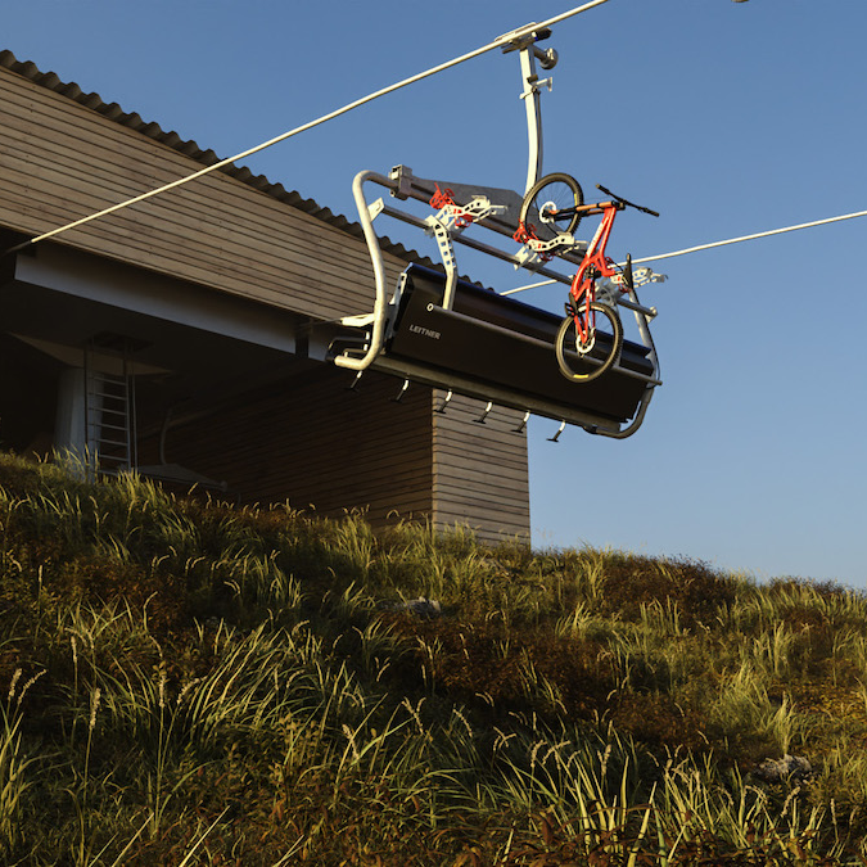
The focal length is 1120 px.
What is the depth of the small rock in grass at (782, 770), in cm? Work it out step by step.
Edges: (752, 770), (811, 766)
Real size ≈ 37.2 cm
Size in pixels = √((811 - 752)² + (770 - 766)²) = 59 px
Depth = focal length · real size / size in pixels = 1120 · 37.2 / 59 = 706.2 cm
